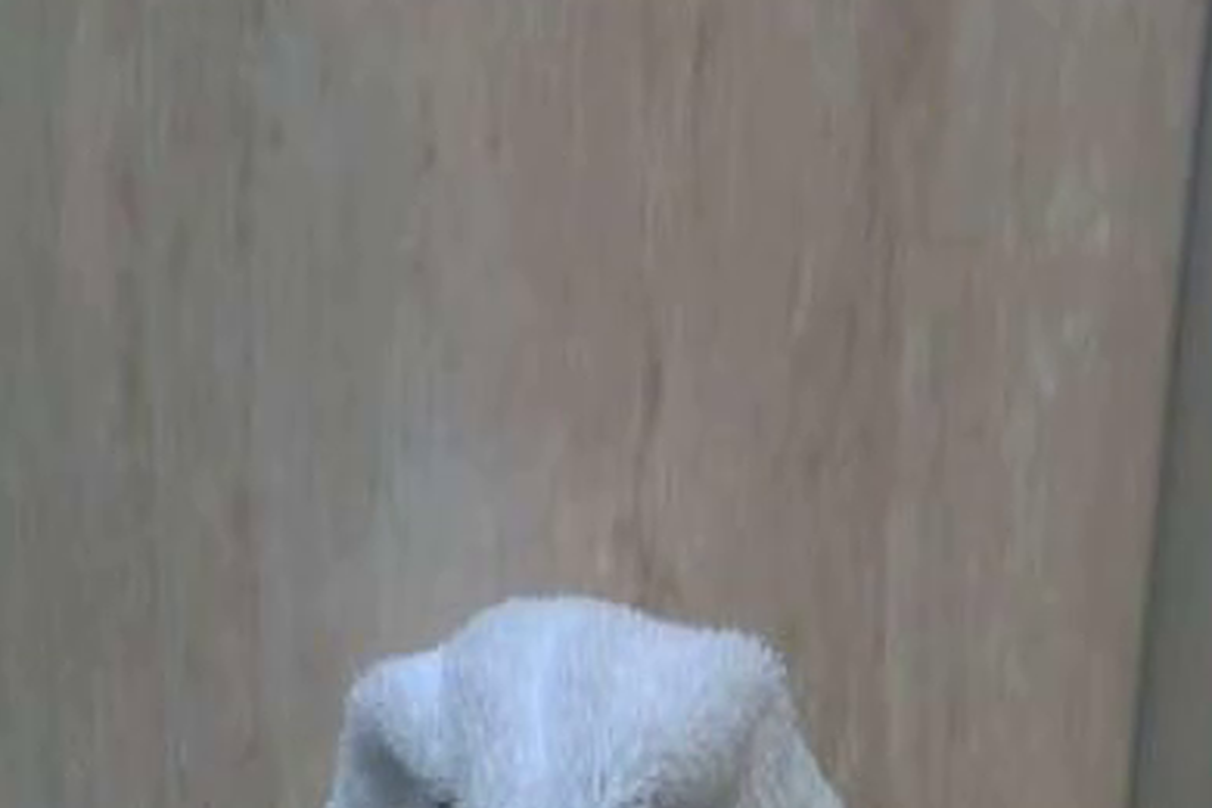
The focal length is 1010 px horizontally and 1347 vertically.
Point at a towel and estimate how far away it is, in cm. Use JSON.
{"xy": [570, 716], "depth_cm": 17.2}
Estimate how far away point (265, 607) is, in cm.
22.1
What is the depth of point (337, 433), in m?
0.219
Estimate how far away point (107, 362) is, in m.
0.210
